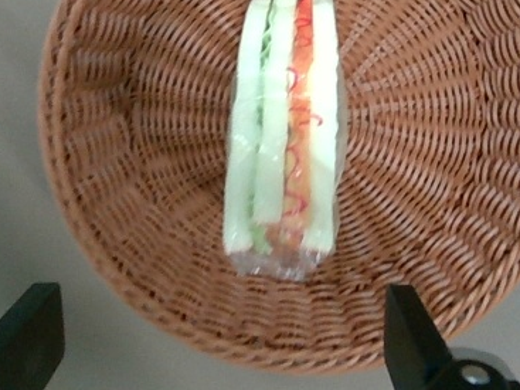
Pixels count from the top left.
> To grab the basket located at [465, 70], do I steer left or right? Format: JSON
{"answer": "right"}
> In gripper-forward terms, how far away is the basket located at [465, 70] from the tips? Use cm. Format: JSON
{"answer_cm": 17.1}
